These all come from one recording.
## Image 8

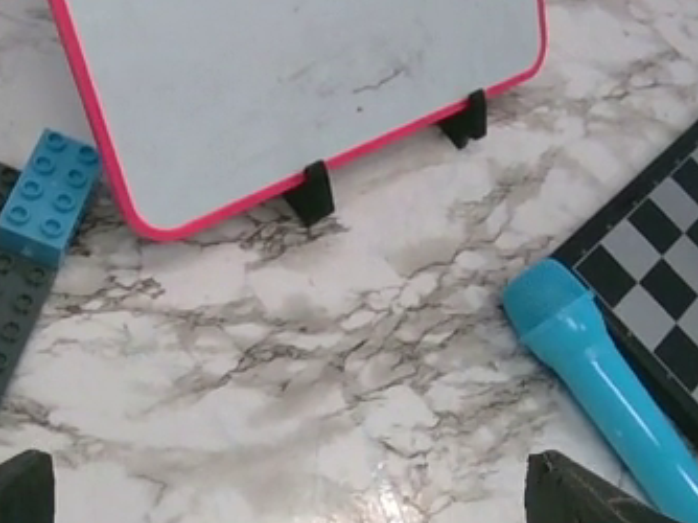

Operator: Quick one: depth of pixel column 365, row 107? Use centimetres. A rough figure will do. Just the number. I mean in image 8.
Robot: 49
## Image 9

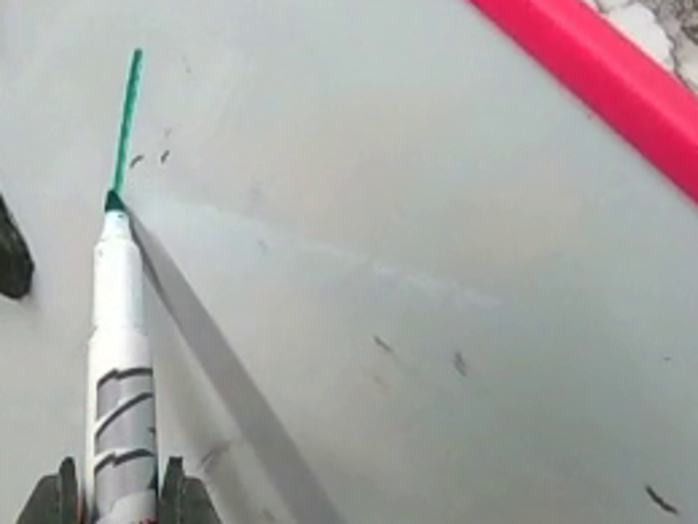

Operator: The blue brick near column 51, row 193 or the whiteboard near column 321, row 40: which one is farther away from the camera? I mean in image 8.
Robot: whiteboard
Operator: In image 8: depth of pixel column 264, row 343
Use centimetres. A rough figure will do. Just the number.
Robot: 43
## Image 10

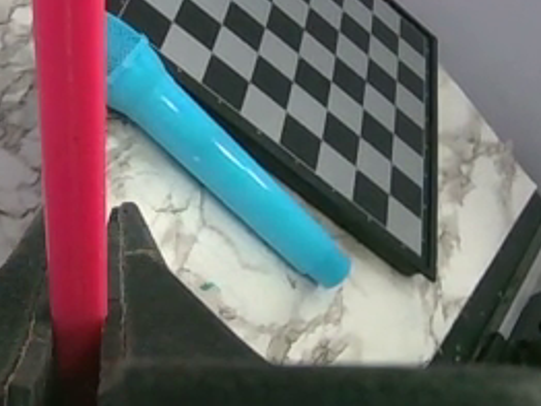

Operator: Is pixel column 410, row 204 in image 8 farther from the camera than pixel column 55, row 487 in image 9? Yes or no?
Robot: yes
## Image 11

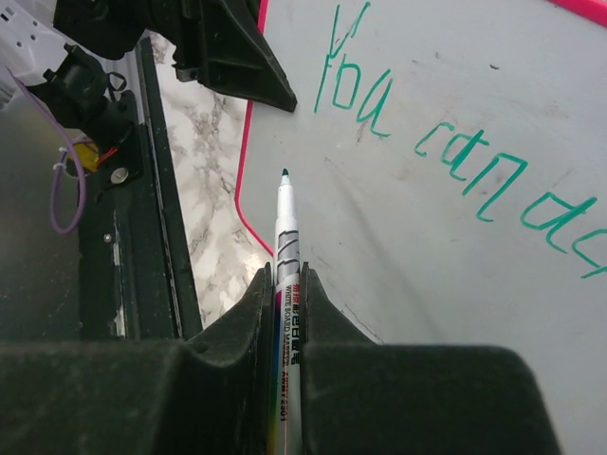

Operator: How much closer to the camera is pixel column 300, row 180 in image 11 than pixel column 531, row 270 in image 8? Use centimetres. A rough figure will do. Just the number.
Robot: 18
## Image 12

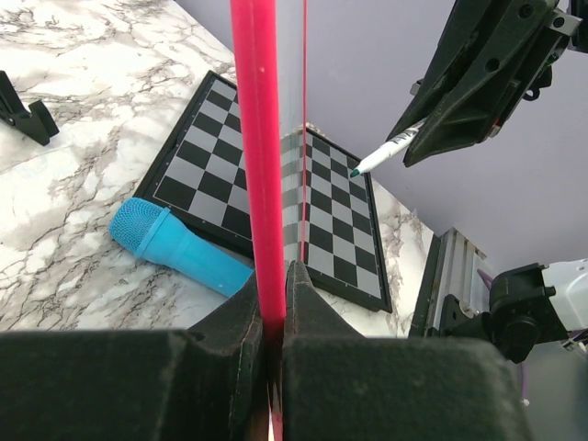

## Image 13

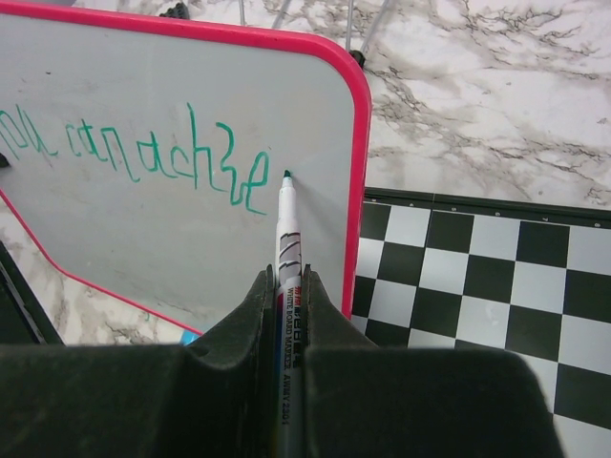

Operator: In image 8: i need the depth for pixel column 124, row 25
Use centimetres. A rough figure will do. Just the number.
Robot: 38
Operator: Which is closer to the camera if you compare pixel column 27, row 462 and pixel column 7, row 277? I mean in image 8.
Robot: pixel column 27, row 462
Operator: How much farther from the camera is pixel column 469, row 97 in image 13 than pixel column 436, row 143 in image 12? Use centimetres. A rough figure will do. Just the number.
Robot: 13
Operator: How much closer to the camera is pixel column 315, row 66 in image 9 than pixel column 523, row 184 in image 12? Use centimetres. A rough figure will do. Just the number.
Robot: 49
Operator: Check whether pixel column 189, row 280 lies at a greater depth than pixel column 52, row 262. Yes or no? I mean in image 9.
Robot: no
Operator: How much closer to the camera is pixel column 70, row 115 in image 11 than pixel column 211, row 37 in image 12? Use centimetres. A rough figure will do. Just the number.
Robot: 19
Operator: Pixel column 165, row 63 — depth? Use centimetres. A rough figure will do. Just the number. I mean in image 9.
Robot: 16
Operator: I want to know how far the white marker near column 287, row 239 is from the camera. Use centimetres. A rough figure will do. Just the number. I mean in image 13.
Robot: 14
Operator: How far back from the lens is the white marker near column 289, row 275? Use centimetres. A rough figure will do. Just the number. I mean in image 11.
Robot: 13
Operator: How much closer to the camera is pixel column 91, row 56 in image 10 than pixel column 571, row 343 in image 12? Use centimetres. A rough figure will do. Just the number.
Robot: 60
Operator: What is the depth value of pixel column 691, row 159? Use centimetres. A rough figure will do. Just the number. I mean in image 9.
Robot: 11
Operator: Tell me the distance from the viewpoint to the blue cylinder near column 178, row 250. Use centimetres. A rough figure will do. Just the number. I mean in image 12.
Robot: 31
